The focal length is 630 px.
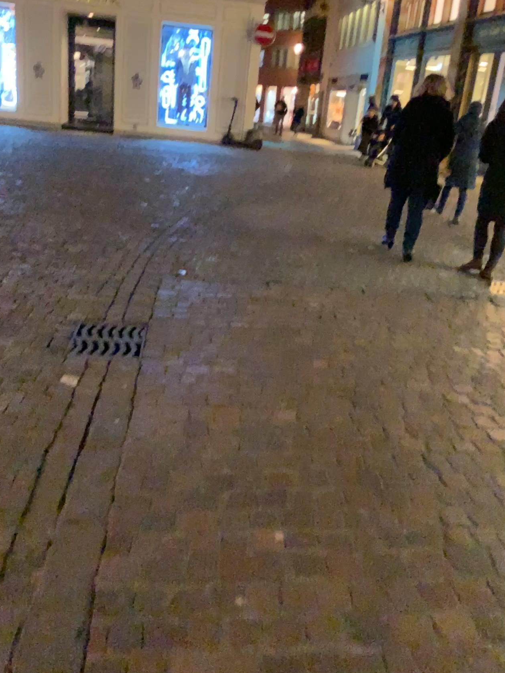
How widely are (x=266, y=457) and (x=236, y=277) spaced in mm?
2520

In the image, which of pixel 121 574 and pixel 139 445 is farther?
pixel 139 445

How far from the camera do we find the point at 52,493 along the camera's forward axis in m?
2.14

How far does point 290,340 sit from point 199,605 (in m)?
2.07

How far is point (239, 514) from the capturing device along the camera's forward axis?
82.4 inches

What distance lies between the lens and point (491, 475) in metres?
2.43

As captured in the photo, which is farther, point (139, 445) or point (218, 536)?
point (139, 445)

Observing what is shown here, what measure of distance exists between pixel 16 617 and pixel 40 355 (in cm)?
172

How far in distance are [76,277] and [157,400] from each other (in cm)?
196

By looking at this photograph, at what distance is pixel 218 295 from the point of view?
435cm

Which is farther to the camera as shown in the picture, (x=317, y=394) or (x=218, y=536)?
(x=317, y=394)

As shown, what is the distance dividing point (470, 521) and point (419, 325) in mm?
2095

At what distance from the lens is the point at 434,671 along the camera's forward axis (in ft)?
5.12

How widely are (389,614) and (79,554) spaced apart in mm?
895

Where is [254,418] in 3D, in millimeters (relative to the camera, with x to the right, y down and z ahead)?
(7, 351, 2725)

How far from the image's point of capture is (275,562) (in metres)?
1.89

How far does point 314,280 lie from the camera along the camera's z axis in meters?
4.85

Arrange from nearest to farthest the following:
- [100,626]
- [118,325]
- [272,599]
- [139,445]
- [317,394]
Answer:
[100,626] < [272,599] < [139,445] < [317,394] < [118,325]

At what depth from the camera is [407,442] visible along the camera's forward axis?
8.57ft

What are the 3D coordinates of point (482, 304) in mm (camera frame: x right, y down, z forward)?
(1718, -239, 4711)

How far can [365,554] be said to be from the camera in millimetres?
1949

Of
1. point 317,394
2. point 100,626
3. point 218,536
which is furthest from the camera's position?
point 317,394

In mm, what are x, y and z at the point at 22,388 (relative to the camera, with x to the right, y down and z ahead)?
(-1018, 230, 2828)
